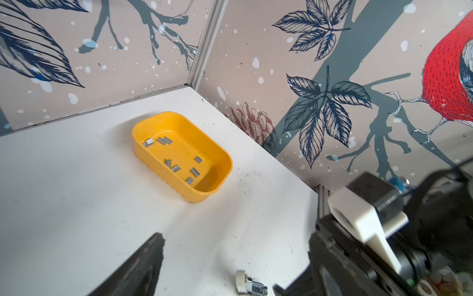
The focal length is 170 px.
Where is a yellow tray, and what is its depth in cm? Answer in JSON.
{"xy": [193, 144], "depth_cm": 50.9}
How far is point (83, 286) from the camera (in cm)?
24.5
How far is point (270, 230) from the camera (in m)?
0.46
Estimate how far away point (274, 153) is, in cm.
77.1
